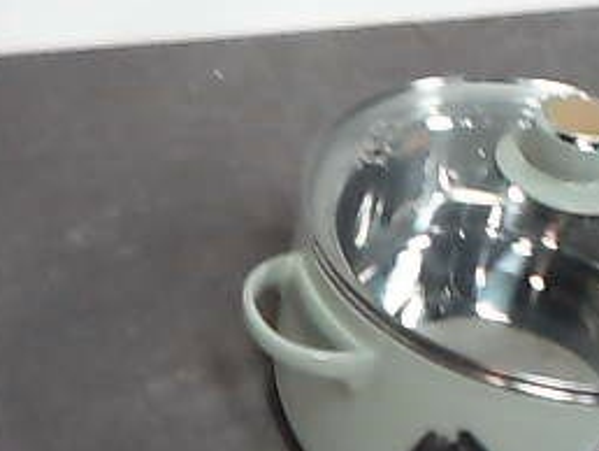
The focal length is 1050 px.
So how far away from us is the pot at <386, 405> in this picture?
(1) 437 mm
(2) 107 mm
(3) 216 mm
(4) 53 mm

(1)

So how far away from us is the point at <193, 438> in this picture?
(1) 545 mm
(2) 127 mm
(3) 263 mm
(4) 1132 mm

(1)

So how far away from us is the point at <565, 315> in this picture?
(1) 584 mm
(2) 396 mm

(1)

